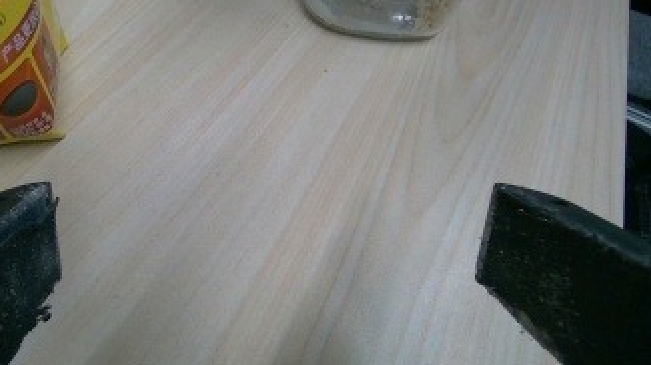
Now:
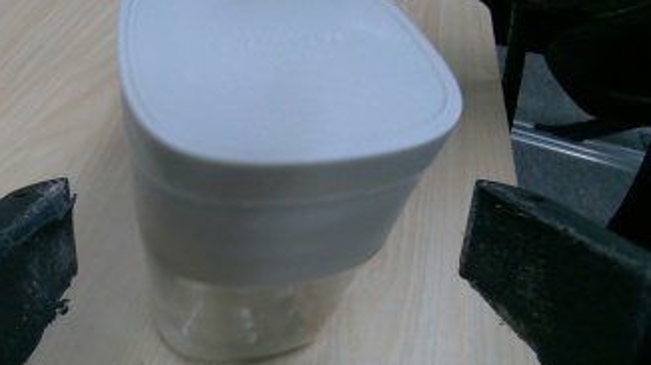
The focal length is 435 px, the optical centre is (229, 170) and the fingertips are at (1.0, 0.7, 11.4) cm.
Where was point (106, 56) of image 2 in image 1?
out of view
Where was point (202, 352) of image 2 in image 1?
[337, 21]
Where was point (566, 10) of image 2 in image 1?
out of view
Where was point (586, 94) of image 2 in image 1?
out of view
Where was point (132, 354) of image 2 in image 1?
[281, 19]
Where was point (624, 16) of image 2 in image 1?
out of view
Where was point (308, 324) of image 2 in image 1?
[425, 17]
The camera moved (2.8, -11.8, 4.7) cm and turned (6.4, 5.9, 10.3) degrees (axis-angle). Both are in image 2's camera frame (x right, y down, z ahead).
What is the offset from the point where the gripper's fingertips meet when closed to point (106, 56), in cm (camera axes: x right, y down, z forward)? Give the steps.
Same point in image 1: out of view, so can't triangulate
Depth: about 28.5 cm
Right of the camera = (x - centre x) * depth / focal length = (106 - 229) * 28.5 / 435 = -8.1 cm
Down from the camera = (y - centre y) * depth / focal length = (56 - 170) * 28.5 / 435 = -7.5 cm
Offset = (right, down, depth) - fingertips = (-8.1, -7.5, 28.5) - (1.0, 0.7, 11.4) = (-9.1, -8.2, 17.1) cm
Between the fingers? no
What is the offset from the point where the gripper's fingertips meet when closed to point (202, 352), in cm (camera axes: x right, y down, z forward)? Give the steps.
Same point in image 1: (337, 21)
Lens distortion: small
Corrected for the turn = (337, 21) rotated by (-6.4, -5.9, -10.3) degrees = (265, 63)
Disparity in y = 63 - 352 = -289 px
Pixels from centre = 63 - 170 = -107 px
Depth = (focal length * move down - pixels from centre * move ahead) / disparity = (435 * (-11.8) - (-107) * 4.7) / (-289) = (-5133 - (-502.9)) / (-289) = -4630.1 / (-289) = 16.0 cm
Right of the camera = (x - centre x) * depth / focal length = (202 - 229) * 16.0 / 435 = -1.0 cm
Down from the camera = (y - centre y) * depth / focal length = (352 - 170) * 16.0 / 435 = 6.7 cm
Offset = (right, down, depth) - fingertips = (-1.0, 6.7, 16.0) - (1.0, 0.7, 11.4) = (-2.0, 6.0, 4.6) cm
Between the fingers? no
